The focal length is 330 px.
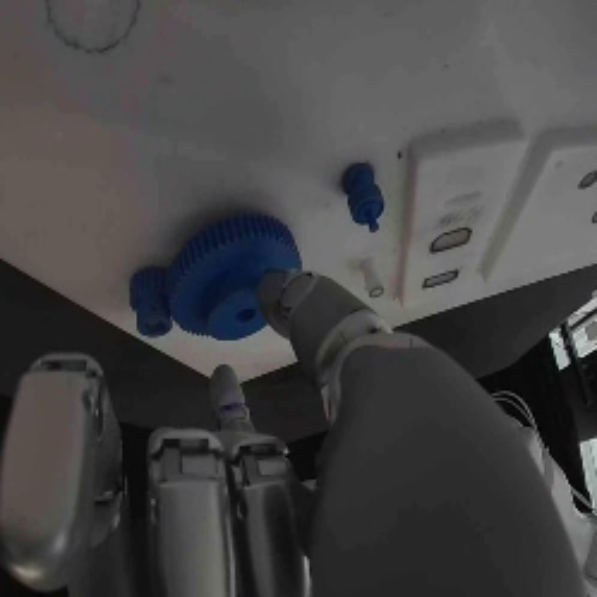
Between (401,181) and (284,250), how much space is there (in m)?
0.06

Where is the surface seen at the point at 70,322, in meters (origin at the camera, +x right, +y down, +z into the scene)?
(-0.121, 0.004, 0.148)

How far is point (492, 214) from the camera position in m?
0.15

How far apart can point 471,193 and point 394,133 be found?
0.161ft

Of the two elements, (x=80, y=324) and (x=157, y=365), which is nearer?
(x=80, y=324)

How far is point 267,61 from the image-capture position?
0.09m

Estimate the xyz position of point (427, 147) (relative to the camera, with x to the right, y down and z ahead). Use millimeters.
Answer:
(48, -49, 117)

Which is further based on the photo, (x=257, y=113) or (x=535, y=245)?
(x=535, y=245)

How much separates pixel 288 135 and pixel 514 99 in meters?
0.09

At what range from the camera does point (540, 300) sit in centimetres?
30.6

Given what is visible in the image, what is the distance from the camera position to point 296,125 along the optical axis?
0.10 metres

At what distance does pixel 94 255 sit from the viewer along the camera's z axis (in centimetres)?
12.0

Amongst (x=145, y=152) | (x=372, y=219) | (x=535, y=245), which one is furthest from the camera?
(x=535, y=245)

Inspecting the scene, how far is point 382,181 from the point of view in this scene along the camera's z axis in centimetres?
13.3

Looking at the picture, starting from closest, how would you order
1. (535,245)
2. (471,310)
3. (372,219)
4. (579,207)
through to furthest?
1. (372,219)
2. (579,207)
3. (535,245)
4. (471,310)

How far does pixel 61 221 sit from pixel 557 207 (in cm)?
24.0

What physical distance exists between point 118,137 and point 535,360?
1810 millimetres

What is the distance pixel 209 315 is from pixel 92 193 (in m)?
0.06

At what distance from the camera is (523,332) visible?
40.2 centimetres

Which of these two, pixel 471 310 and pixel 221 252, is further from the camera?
pixel 471 310

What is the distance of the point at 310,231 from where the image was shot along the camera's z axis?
0.490 feet

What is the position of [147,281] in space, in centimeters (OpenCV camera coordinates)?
(-6.5, -0.8, 13.3)

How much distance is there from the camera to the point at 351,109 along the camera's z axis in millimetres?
104
